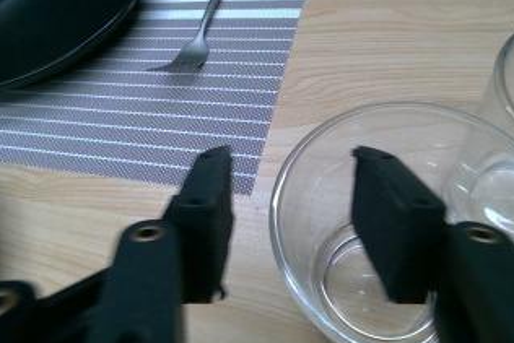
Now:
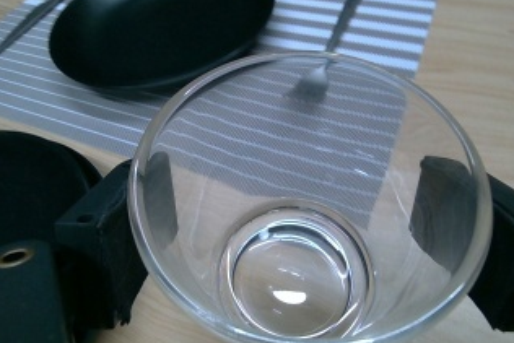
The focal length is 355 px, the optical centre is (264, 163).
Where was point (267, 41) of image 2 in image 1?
[145, 16]
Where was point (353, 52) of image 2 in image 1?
[235, 11]
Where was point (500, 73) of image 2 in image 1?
[382, 6]
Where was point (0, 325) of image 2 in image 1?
on the gripper
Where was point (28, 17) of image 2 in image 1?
out of view
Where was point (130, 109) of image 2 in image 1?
[5, 112]
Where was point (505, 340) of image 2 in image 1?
hidden
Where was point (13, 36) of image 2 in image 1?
out of view
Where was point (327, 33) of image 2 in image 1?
out of view
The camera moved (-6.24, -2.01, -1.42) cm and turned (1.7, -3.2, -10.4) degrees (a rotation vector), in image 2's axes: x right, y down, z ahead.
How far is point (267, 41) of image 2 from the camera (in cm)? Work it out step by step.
In image 1: (145, 16)
Lens distortion: small
Corrected for the turn = (145, 16) rotated by (-1.7, 3.2, 10.4) degrees = (194, 14)
Disparity in x = 194 - 267 = -73 px
Pixels from centre = 194 - 264 = -70 px
Depth = (focal length · move right - pixels from centre · move ahead) / disparity = (355 · (-6.24) - (-70) · (-1.42)) / (-73) = (-2215.2 - 99.4) / (-73) = -2314.6 / (-73) = 31.7 cm
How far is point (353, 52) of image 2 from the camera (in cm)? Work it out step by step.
In image 1: (235, 11)
Lens distortion: small
Corrected for the turn = (235, 11) rotated by (-1.7, 3.2, 10.4) degrees = (282, 22)
Disparity in x = 282 - 353 = -71 px
Pixels from centre = 282 - 264 = 18 px
Depth = (focal length · move right - pixels from centre · move ahead) / disparity = (355 · (-6.24) - 18 · (-1.42)) / (-71) = (-2215.2 - (-25.56)) / (-71) = -2189.64 / (-71) = 30.8 cm
